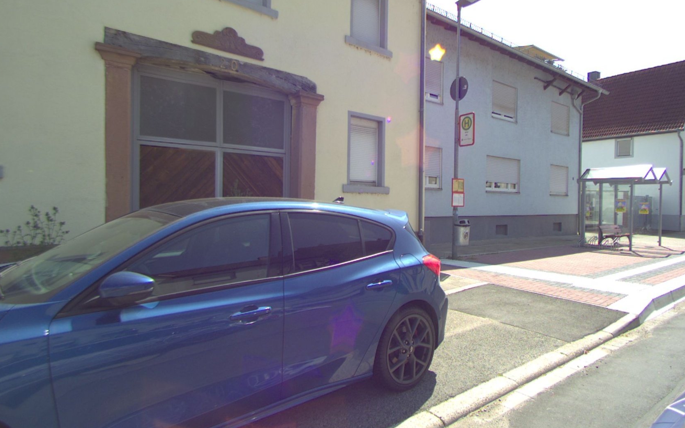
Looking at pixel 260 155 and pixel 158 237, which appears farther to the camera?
pixel 260 155

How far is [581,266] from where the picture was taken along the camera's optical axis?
349 inches

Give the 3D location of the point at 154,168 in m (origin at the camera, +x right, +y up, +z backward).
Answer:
(-2.99, 0.71, -6.55)

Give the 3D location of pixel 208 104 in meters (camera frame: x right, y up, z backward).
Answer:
(-2.32, 1.81, -7.05)

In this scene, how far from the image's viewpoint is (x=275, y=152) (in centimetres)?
851

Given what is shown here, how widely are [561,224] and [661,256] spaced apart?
321 inches

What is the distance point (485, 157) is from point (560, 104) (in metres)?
6.54

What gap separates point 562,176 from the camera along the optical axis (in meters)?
18.5

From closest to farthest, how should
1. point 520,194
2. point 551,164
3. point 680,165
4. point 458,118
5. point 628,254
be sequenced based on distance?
1. point 458,118
2. point 628,254
3. point 520,194
4. point 551,164
5. point 680,165

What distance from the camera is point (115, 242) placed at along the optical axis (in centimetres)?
224

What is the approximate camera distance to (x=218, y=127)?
7.10 metres

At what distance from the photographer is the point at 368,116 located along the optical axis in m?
8.89

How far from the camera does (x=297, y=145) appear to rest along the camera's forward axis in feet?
25.6

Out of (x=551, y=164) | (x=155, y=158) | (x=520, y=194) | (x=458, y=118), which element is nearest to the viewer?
(x=155, y=158)

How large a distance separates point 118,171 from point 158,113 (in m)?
1.16

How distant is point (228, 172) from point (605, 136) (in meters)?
27.7

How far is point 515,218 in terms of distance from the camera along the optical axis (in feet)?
53.0

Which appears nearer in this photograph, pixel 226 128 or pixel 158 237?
pixel 158 237

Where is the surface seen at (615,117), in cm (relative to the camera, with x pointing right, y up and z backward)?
(1828, 624, -2678)

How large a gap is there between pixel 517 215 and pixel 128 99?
47.6 feet

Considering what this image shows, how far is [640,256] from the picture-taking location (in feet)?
35.5

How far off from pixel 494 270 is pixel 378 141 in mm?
3642

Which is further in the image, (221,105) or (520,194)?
(520,194)
